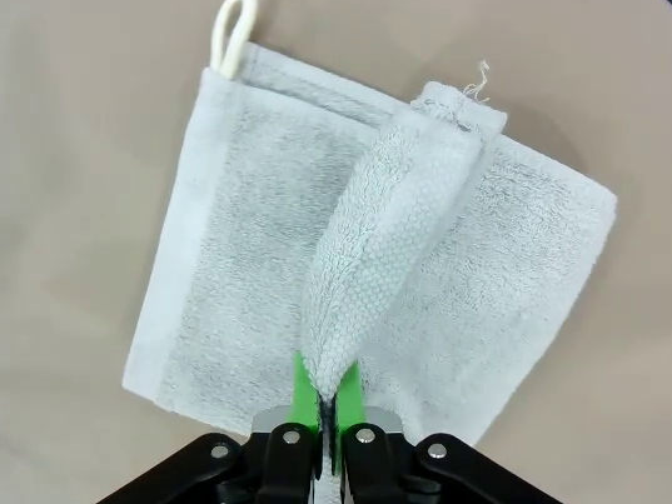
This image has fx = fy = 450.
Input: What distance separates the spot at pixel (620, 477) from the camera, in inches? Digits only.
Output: 10.0
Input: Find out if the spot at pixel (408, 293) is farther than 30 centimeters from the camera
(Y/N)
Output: N
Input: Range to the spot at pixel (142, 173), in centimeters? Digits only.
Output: 19.2
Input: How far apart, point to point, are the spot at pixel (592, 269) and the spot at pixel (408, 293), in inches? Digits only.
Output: 3.8
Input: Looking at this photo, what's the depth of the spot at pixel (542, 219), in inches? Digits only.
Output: 7.6
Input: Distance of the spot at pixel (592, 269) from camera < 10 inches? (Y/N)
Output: Y
